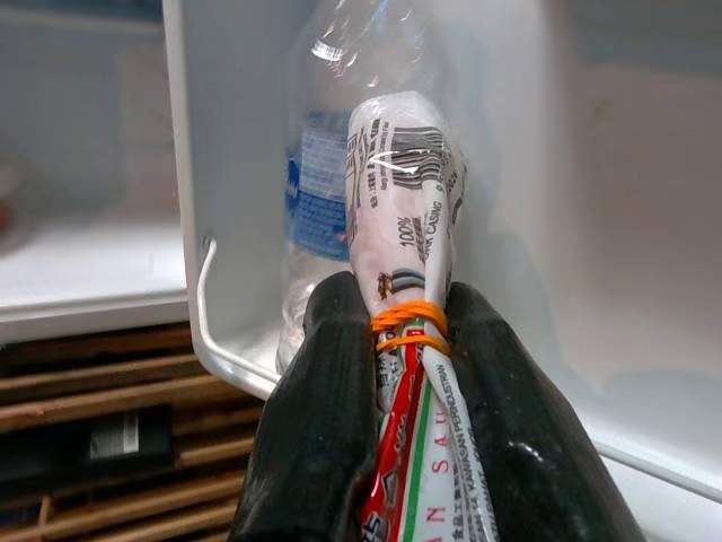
Who's closer to the camera, the spot at (95, 355) or the wrapped packet at (405, 216)?
A) the spot at (95, 355)
B) the wrapped packet at (405, 216)
B
Find the distance between the spot at (214, 220) and the camera.
A) 0.114 meters
B) 0.227 meters
B
Of the two, the spot at (410, 490) and the spot at (155, 374), which is closest to the camera?
A) the spot at (155, 374)
B) the spot at (410, 490)
B
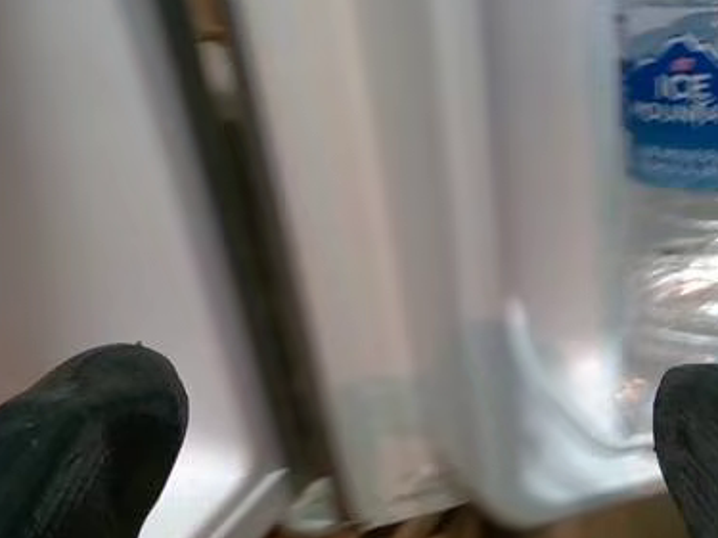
Who's closer to the camera, the spot at (715, 385) or the spot at (586, 198)?
A) the spot at (586, 198)
B) the spot at (715, 385)
B
Find the distance between the spot at (684, 494) and the camera.
A) 0.093 meters
B) 0.171 meters
A
Of the two, the spot at (228, 443) and the spot at (454, 391), which is closest to the camera?
A) the spot at (454, 391)
B) the spot at (228, 443)
A
